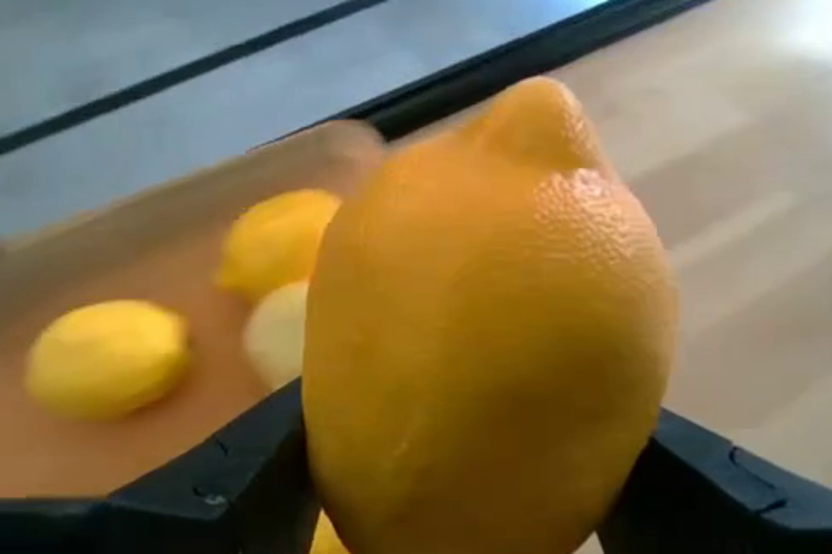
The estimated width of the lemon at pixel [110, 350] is 0.065 metres.
